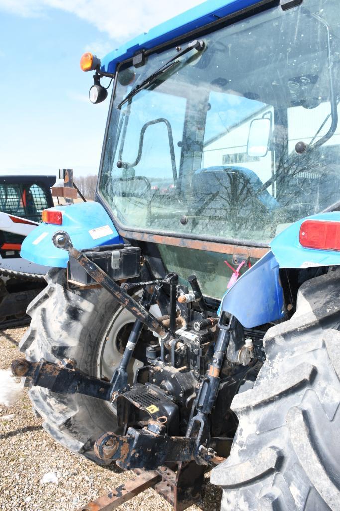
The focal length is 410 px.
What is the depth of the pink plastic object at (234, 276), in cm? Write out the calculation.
Opposite edges: (227, 262), (227, 288)
Real size ~ 11.7 cm
Apparent size = 288 - 262 = 26 px
Depth = focal length * real size / apparent size = 410 * 11.7 / 26 = 184.5 cm
